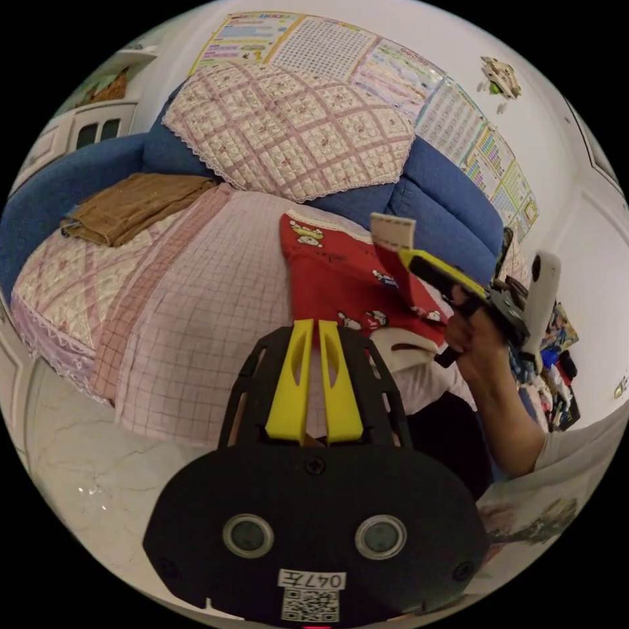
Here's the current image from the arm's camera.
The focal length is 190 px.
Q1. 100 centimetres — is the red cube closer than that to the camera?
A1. No red cube visible.

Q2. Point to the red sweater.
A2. <335, 283>

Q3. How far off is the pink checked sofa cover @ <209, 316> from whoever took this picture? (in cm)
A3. 28.3

